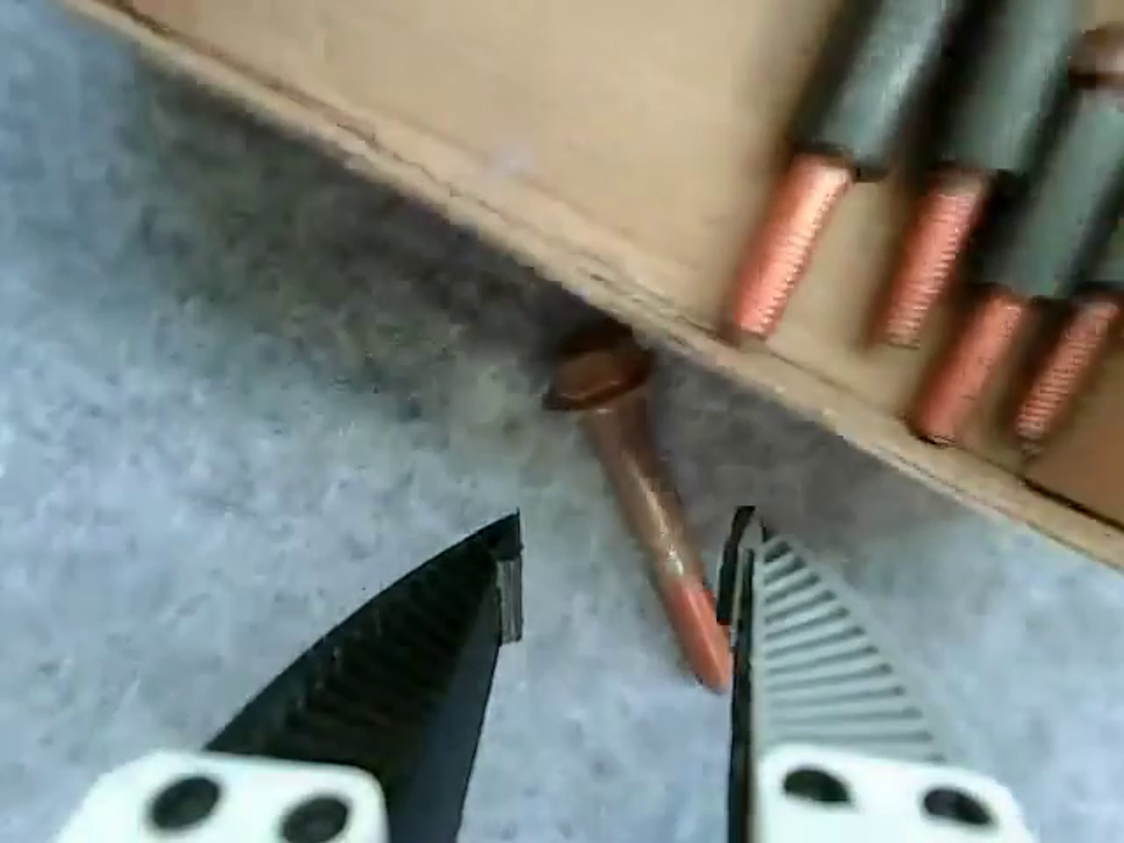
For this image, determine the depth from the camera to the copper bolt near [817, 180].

12.6 centimeters

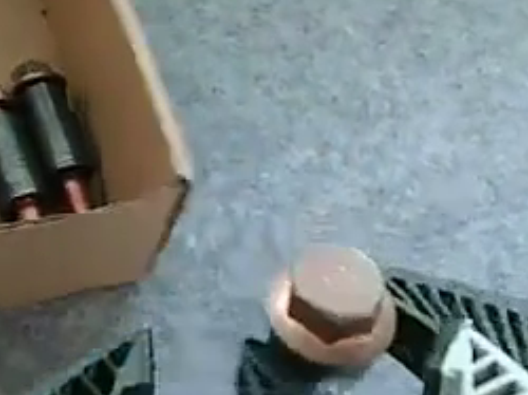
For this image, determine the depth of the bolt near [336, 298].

14.1 centimeters

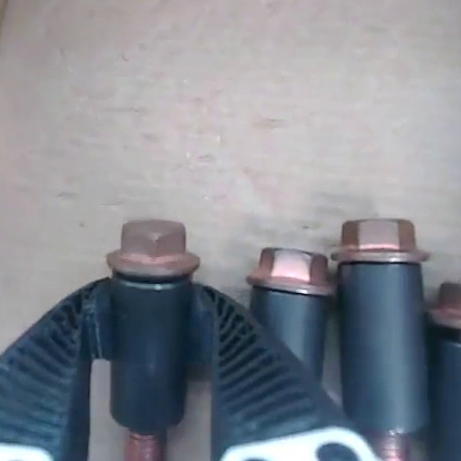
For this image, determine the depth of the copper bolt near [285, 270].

12.2 centimeters

